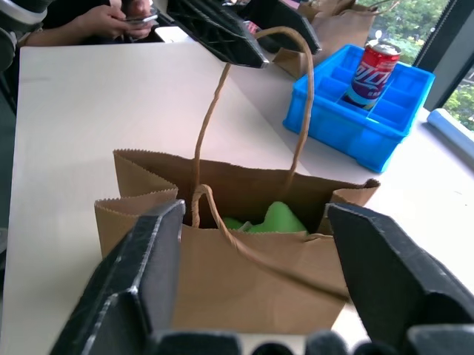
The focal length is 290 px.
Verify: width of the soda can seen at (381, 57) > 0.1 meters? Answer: No.
